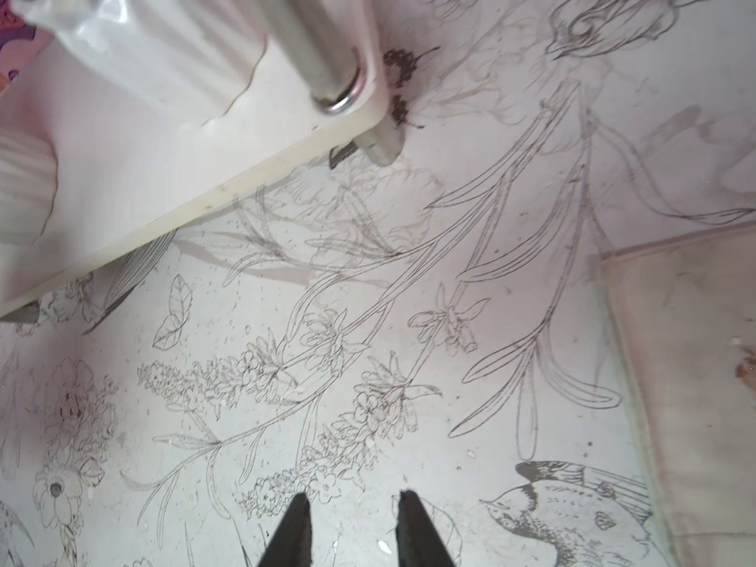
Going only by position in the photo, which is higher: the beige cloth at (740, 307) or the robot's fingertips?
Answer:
In the photo, the beige cloth at (740, 307) appears higher than the robot's fingertips.
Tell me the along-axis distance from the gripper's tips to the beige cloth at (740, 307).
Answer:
The beige cloth at (740, 307): 7 centimeters.
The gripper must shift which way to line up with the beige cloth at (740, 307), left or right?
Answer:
Right for the beige cloth at (740, 307).
